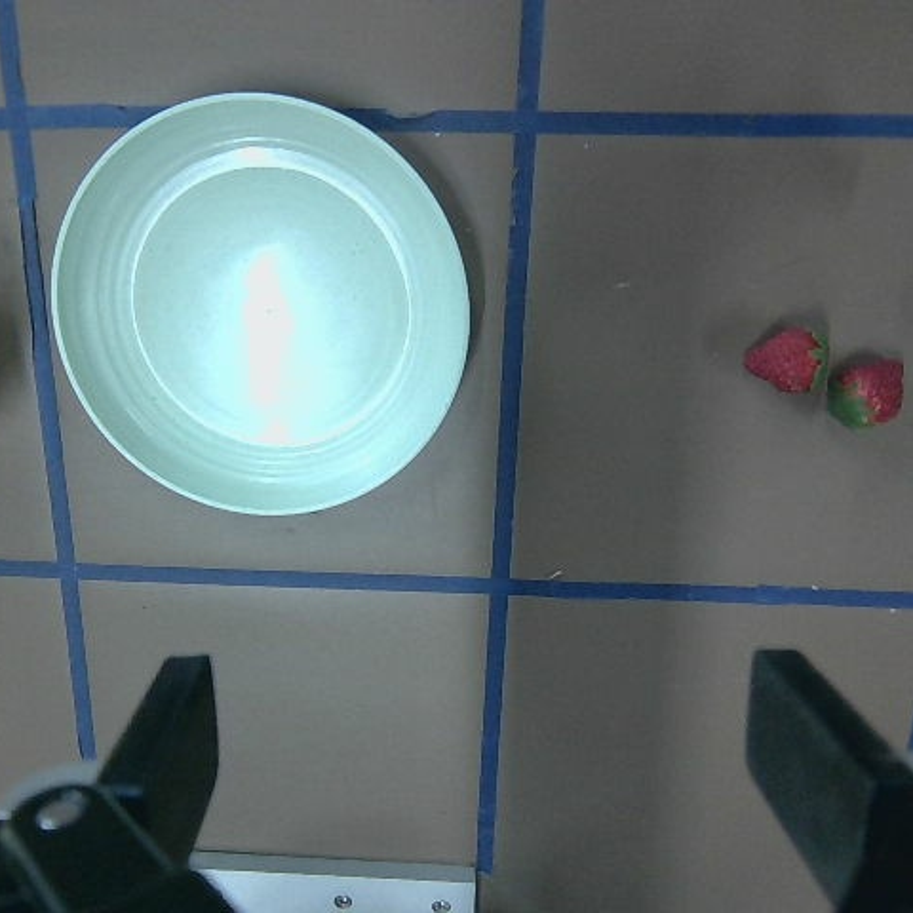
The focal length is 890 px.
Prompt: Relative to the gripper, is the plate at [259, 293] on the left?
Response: yes

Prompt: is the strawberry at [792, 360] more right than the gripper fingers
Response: yes

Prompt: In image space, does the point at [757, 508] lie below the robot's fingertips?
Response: No.

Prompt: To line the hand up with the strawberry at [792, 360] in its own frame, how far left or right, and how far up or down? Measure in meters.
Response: The sideways and vertical offset from the gripper's axis to the strawberry at [792, 360] is 0.155 meters to the right and 0.029 meters up.

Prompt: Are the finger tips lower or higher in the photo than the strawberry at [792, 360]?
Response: The finger tips are lower in the photo.

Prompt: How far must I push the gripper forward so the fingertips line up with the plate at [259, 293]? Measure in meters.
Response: The approach-axis offset between the TCP and the plate at [259, 293] is 0.288 meters.

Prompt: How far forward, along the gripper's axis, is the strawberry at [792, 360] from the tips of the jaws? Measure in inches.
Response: To be level with the strawberry at [792, 360], the gripper must still advance 10.4 inches.

